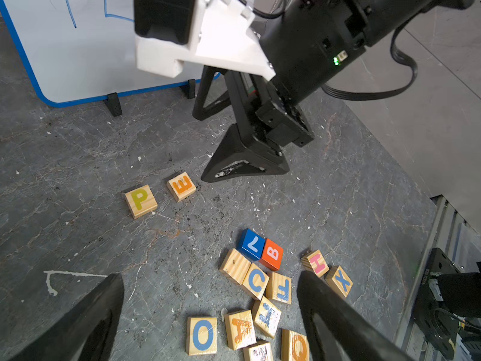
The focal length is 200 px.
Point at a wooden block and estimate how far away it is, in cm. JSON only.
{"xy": [202, 326], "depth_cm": 21.3}
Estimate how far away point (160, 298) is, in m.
0.223
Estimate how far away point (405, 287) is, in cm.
36.0
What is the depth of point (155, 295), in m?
0.222
